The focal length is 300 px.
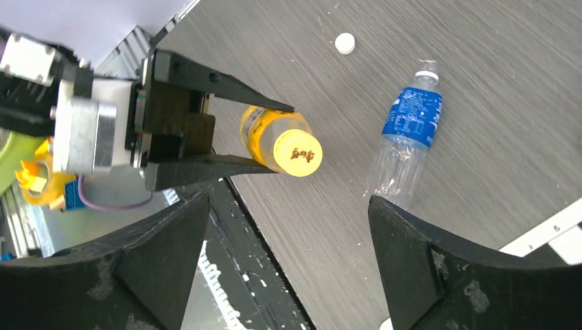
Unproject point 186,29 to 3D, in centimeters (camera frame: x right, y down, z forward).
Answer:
(-22.9, -29.4, 63.5)

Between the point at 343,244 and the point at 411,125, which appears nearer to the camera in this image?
the point at 411,125

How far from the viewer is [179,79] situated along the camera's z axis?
212 millimetres

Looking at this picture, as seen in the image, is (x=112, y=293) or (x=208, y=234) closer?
(x=112, y=293)

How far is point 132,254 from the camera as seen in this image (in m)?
0.081

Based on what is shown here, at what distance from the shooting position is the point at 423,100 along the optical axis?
387 millimetres

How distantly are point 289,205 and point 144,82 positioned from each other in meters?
0.326

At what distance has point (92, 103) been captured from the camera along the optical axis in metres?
0.160

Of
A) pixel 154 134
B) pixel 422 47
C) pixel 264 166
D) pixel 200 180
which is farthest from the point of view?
pixel 422 47

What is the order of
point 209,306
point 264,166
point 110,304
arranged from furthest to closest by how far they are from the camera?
point 209,306, point 264,166, point 110,304

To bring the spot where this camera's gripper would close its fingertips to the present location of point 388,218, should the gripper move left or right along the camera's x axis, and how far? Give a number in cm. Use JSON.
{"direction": "right", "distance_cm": 4.1}

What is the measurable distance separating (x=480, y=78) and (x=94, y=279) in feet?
1.609

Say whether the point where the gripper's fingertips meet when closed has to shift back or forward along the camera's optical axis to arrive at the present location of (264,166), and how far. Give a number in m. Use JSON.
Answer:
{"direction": "forward", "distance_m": 0.123}

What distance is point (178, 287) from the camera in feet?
0.372

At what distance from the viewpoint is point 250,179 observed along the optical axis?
0.527 meters

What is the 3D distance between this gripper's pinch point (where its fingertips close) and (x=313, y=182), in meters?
0.337

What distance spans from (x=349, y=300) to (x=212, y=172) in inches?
12.21

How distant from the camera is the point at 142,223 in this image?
10.1cm

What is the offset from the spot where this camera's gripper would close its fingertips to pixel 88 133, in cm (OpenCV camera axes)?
(-10.7, -3.5, 1.0)

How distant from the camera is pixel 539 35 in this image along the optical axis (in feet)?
1.303

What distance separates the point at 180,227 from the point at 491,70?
0.467 metres

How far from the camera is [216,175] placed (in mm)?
254

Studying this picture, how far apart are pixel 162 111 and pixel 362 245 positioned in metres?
0.339

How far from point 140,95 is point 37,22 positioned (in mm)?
577

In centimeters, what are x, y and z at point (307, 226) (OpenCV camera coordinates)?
(2.3, 9.7, 47.8)

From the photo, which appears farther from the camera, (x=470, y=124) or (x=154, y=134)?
(x=470, y=124)

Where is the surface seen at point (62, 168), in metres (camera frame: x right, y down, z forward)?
(-0.124, 0.001, 0.157)
